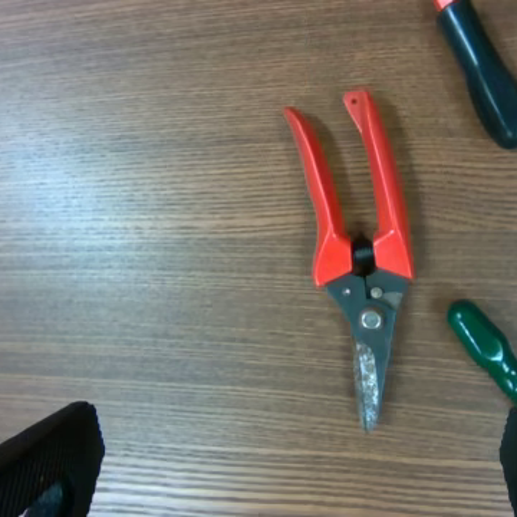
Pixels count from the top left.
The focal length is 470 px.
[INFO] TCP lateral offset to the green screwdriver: Right 86mm
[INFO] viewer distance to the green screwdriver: 222mm
